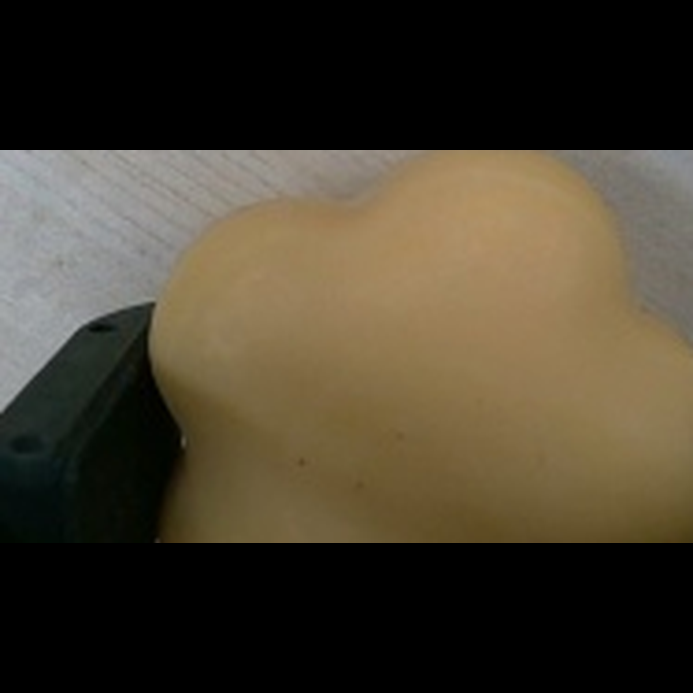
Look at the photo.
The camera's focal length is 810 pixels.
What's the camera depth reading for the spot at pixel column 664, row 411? About 8 centimetres.
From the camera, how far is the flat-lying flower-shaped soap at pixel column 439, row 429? About 7 centimetres.
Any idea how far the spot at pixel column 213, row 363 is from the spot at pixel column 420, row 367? About 2 centimetres.
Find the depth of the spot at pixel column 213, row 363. About 8 centimetres.
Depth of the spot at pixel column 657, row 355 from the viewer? About 8 centimetres.
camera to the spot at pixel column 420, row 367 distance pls About 7 centimetres.
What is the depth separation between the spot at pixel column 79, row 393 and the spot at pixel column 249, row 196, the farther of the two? About 3 centimetres.
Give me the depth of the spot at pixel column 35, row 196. About 11 centimetres.
